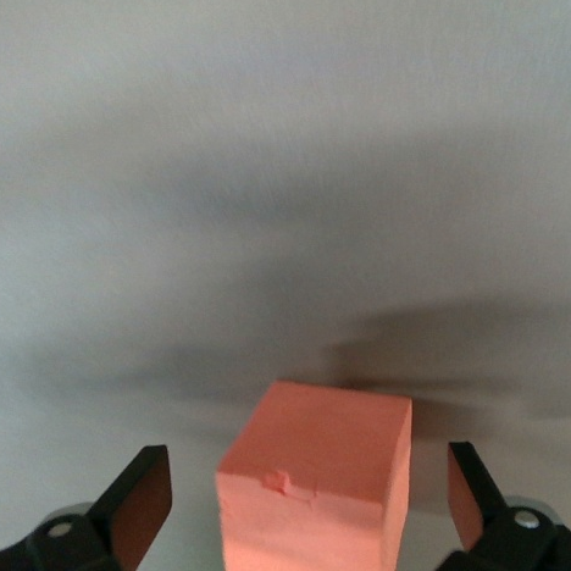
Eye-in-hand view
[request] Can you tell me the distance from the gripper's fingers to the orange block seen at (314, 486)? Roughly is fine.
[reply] The separation between the fingertips and the orange block seen at (314, 486) measures 1 in.
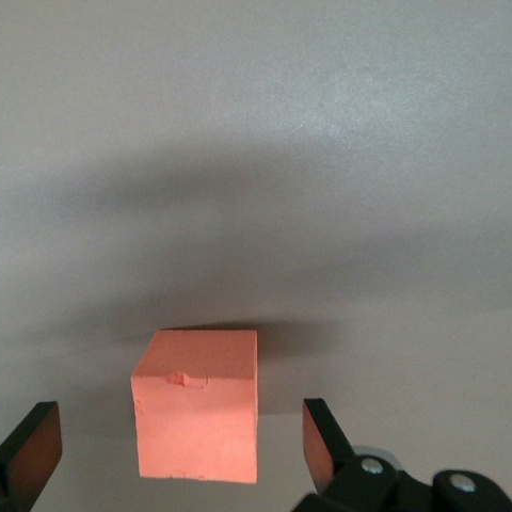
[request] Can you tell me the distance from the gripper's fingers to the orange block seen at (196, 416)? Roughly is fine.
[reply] The separation between the fingertips and the orange block seen at (196, 416) measures 2 in.
